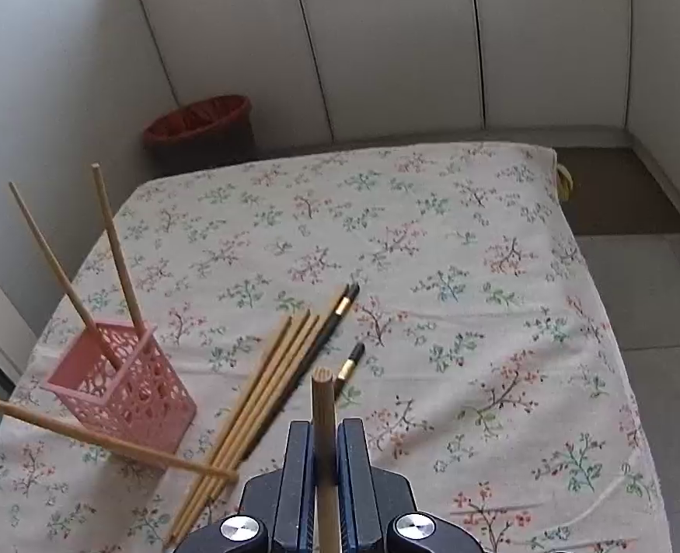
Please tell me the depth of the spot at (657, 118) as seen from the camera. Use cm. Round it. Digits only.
90
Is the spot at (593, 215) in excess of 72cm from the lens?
yes
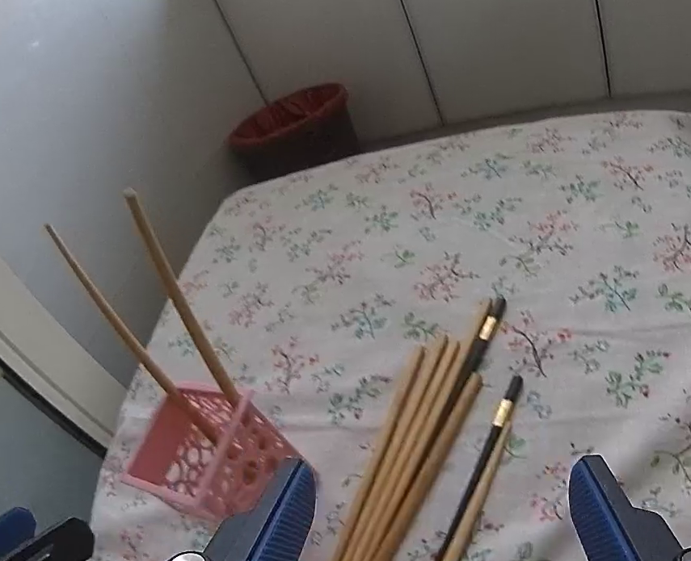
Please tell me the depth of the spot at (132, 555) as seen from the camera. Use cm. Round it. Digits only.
34
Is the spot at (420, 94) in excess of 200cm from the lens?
no
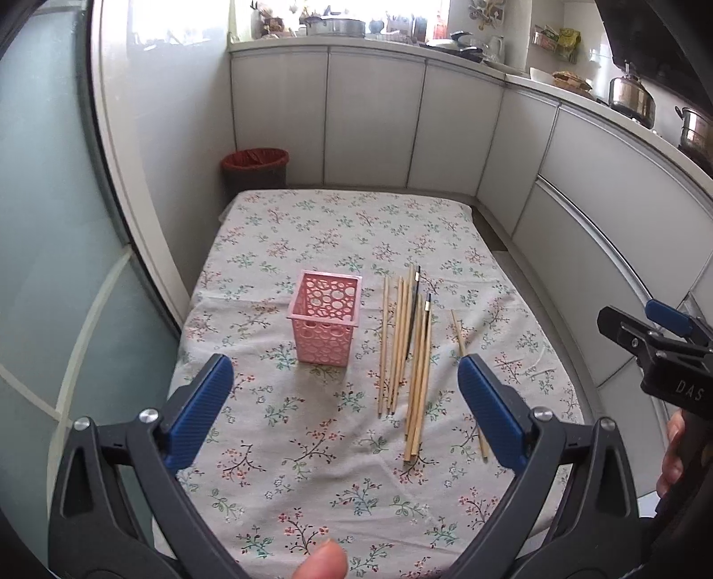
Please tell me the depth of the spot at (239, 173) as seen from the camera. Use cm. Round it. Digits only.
86
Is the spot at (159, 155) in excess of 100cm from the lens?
no
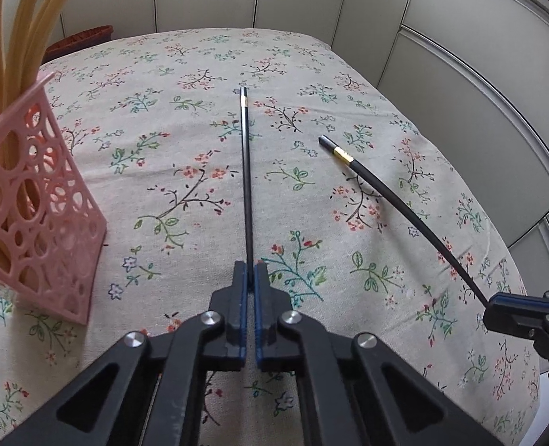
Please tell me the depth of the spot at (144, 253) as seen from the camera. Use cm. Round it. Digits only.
12
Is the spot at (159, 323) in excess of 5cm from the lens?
yes
